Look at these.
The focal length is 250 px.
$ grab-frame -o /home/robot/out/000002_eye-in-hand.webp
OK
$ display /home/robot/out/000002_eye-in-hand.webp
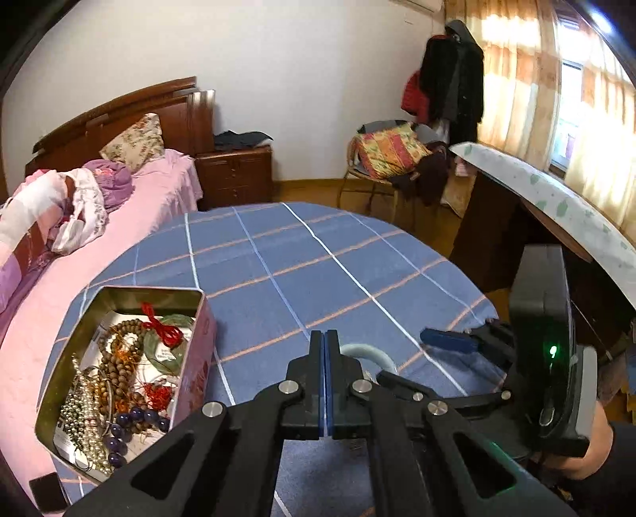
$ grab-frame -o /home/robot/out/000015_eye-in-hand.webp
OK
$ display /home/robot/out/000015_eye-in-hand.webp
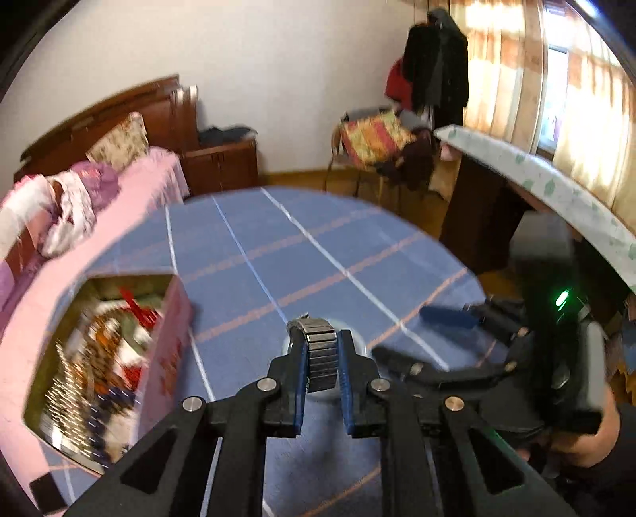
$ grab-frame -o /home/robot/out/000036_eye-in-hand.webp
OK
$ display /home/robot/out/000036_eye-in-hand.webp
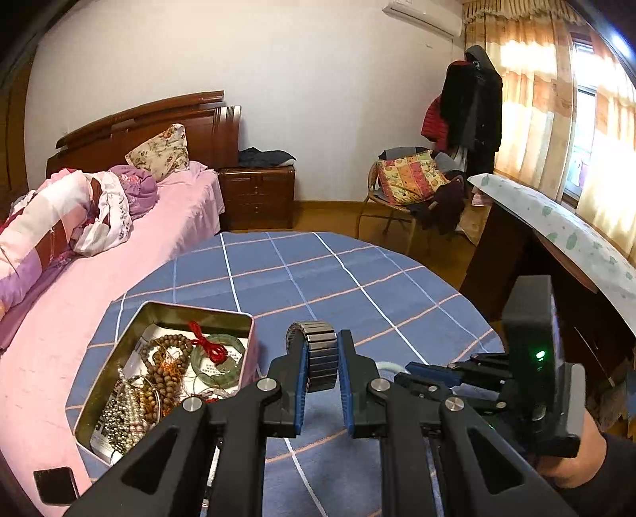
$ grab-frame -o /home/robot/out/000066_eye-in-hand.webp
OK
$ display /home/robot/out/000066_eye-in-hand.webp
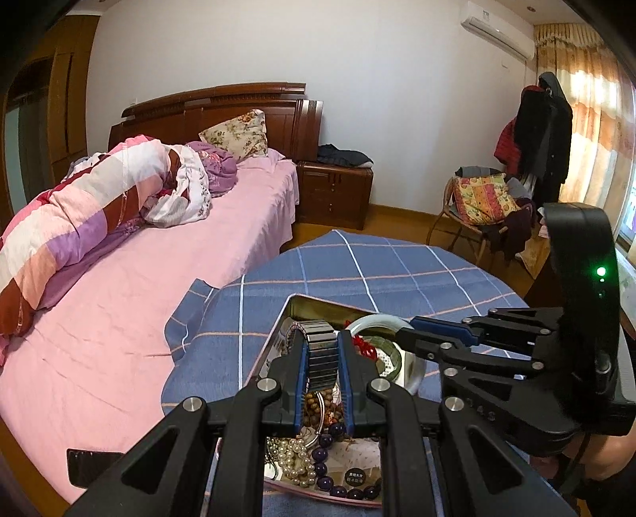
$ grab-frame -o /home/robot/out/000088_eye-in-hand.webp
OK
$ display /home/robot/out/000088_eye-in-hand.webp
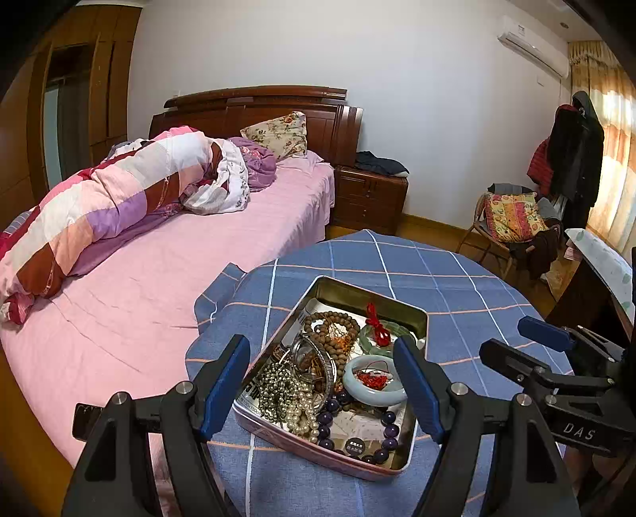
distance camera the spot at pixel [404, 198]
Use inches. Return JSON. {"result_in": 64.0}
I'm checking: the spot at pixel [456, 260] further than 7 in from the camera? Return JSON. {"result": true}
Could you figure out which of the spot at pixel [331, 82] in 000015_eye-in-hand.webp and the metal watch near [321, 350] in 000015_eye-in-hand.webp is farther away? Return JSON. {"result": "spot at pixel [331, 82] in 000015_eye-in-hand.webp"}
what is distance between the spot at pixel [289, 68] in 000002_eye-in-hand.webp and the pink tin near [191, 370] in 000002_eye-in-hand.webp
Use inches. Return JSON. {"result_in": 82.6}
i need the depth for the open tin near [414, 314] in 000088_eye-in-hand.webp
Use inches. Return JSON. {"result_in": 11.3}
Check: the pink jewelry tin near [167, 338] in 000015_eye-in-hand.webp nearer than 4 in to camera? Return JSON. {"result": false}
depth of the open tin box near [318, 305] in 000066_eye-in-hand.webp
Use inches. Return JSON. {"result_in": 11.1}
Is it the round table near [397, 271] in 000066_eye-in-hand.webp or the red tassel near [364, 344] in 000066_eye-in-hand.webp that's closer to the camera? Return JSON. {"result": "red tassel"}
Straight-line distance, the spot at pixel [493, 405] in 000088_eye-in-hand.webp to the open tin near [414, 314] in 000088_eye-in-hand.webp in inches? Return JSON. {"result_in": 9.1}
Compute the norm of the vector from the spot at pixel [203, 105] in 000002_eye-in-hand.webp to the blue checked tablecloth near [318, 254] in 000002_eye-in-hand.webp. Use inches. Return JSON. {"result_in": 65.6}
